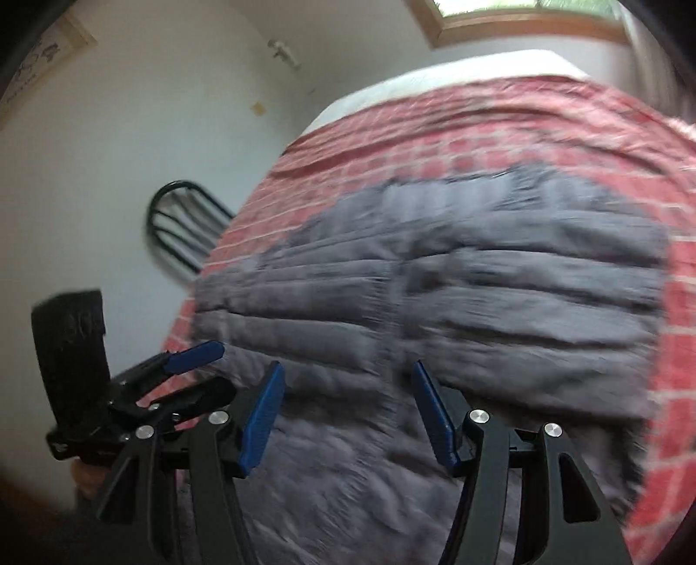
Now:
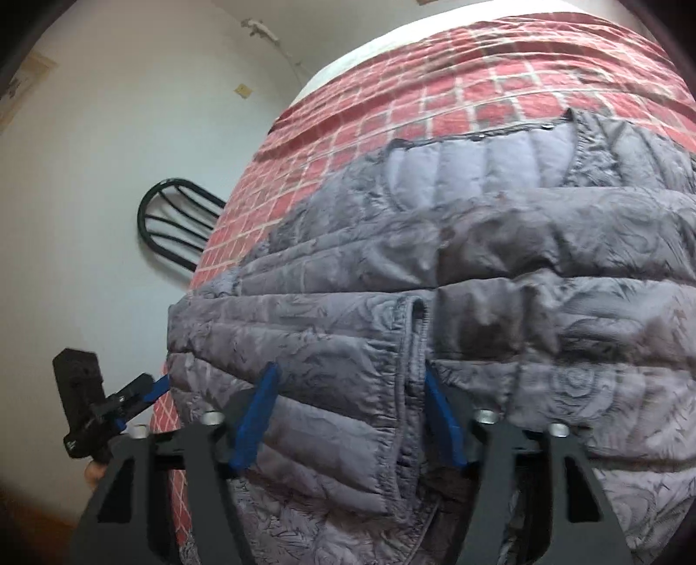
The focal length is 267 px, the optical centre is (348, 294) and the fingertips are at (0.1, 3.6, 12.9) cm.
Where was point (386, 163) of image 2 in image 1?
[384, 194]
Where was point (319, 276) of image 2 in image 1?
[336, 256]
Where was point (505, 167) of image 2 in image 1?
[460, 201]
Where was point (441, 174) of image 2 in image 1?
[420, 202]
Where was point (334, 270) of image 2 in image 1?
[346, 253]
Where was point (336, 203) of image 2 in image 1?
[346, 217]
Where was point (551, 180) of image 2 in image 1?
[487, 208]
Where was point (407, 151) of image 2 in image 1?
[400, 187]
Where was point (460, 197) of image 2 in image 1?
[429, 216]
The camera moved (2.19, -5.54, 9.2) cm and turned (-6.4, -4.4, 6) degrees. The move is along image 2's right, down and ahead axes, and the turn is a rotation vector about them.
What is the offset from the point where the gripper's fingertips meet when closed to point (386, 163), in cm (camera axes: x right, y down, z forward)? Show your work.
In image 1: (384, 194)
Lens distortion: too large to triangulate
Depth by eye ≈ 21.9 cm
Right of the camera ≈ 3.5 cm
Down from the camera ≈ -11.9 cm
From the fingertips = (right, down, depth) − fingertips = (3.5, -11.9, 21.9) − (0.1, 3.6, 12.9) = (3.4, -15.5, 9.0) cm
Is that point where the fingertips would close? no
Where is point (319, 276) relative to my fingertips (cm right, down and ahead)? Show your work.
In image 1: (336, 256)
Lens distortion: small
With the camera's turn undone = (336, 256) rotated by (6.4, 4.4, -6) degrees = (351, 225)
Shift in y = 225 − 276 = -51 px
Pixels from centre = 225 − 294 = -69 px
Depth = (focal length × move down − pixels from centre × move ahead) / shift = (267 × (-5.54) − (-69) × 9.2) / (-51) = (-1479.18 − (-634.8)) / (-51) = -844.38 / (-51) = 16.6 cm
Right of the camera = (x − centre x) × depth / focal length = (319 − 348) × 16.6 / 267 = -1.8 cm
Down from the camera = (y − centre y) × depth / focal length = (276 − 294) × 16.6 / 267 = -1.1 cm
From the fingertips = (right, down, depth) − fingertips = (-1.8, -1.1, 16.6) − (0.1, 3.6, 12.9) = (-1.9, -4.7, 3.7) cm
Is that point where the fingertips would close? no
